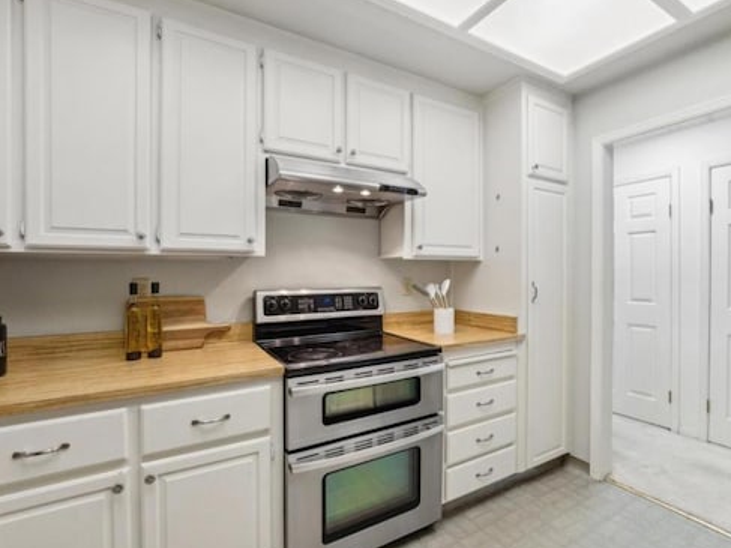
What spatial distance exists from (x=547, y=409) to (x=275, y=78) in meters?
2.43

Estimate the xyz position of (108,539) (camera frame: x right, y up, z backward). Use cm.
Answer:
(-83, -87, -134)

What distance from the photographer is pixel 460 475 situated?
2061mm

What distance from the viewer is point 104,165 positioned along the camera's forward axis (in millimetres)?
1638

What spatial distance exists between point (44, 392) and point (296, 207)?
4.49ft

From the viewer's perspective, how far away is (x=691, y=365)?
9.46 feet

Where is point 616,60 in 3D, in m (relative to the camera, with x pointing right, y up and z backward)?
(1.38, 1.16, -2.10)

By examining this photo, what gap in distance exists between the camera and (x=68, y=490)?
4.23 feet

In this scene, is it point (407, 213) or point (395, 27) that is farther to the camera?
point (407, 213)

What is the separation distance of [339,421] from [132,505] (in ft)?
2.49

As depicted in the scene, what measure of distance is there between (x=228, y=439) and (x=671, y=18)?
270 cm

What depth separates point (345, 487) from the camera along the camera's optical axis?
1.73 meters

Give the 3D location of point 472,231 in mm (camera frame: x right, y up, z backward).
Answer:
(705, 272, -2549)

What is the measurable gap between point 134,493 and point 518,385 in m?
1.95

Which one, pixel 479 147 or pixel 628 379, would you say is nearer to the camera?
pixel 479 147

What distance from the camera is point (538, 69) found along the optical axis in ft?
7.39

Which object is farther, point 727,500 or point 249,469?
point 727,500

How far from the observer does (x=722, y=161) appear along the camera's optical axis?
2.71m

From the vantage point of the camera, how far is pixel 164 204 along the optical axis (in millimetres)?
1735

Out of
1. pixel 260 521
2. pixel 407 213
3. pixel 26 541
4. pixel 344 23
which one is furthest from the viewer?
pixel 407 213

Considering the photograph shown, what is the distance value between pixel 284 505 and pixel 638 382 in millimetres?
3158

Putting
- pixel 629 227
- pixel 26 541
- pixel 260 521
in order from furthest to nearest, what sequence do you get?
pixel 629 227, pixel 260 521, pixel 26 541

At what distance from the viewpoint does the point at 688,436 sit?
2.87 m
